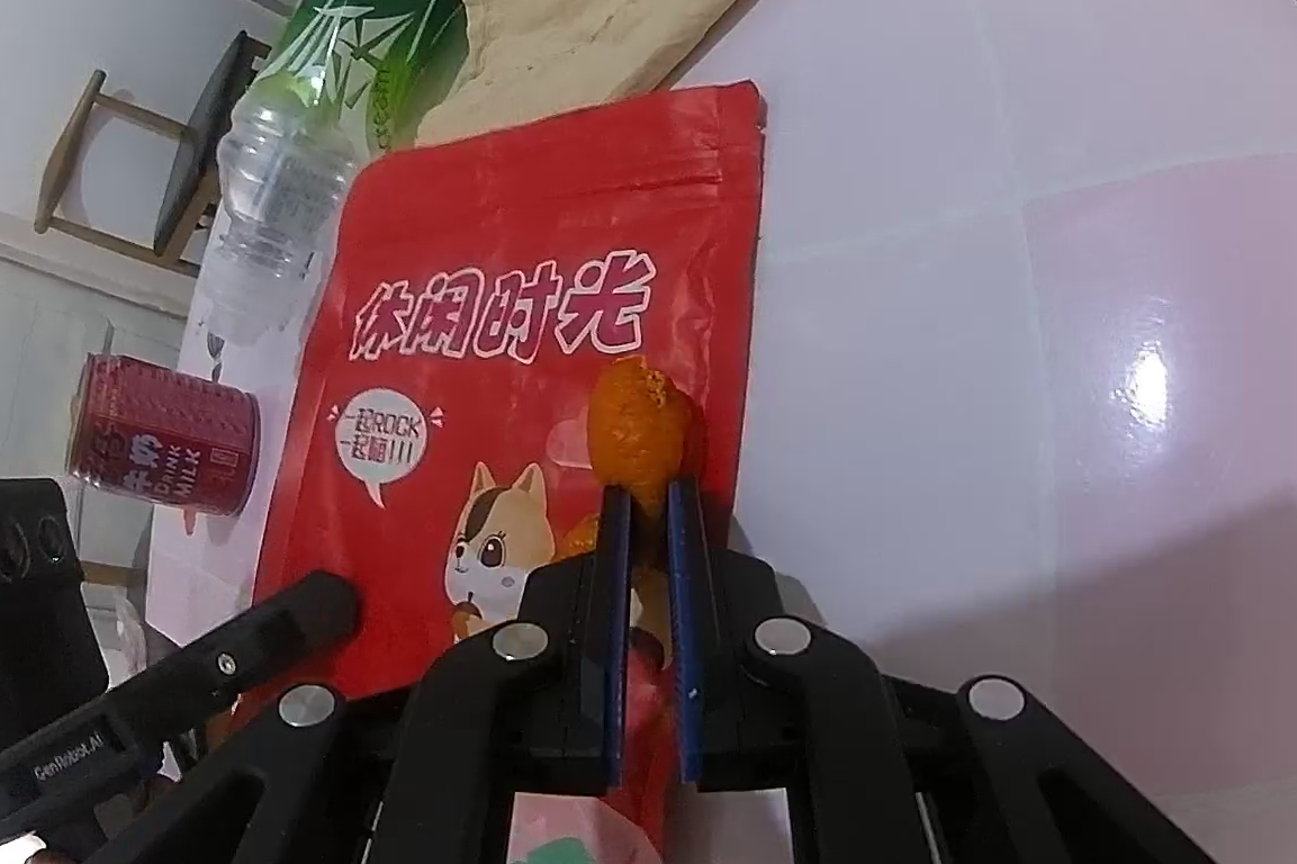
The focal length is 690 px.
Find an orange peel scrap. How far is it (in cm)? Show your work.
Pixel: (638, 434)
Opposite edges: (601, 485), (674, 383)
Size in the image = √((674 - 601)² + (485 - 383)²) = 125 px
True size ≈ 2.3 cm
Depth = focal length × true size / size in the image = 690 × 2.3 / 125 = 12.7 cm
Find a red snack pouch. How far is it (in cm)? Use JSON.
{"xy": [537, 294], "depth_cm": 15.9}
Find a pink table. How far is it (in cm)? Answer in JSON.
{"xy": [1043, 181], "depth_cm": 10.3}
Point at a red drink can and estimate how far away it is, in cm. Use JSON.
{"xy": [162, 434], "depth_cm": 24.7}
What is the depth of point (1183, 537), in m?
0.07
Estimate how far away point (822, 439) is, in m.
0.12
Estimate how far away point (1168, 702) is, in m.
0.07
